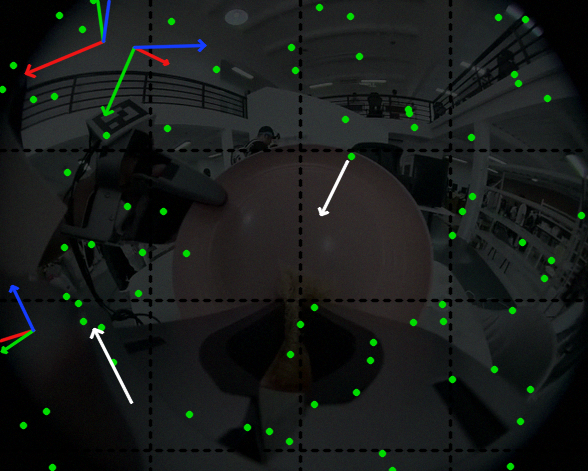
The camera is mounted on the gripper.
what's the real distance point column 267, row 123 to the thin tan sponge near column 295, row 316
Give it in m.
4.29 m

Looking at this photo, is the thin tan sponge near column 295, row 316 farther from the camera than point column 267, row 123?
no

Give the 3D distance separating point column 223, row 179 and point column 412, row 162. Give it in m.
1.57 m

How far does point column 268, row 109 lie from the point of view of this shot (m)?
2.95 m

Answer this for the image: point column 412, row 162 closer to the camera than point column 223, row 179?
no

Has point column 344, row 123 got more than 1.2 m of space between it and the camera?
yes

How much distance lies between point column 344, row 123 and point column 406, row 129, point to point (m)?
2.30 m

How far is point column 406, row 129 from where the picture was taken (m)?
2.89 m

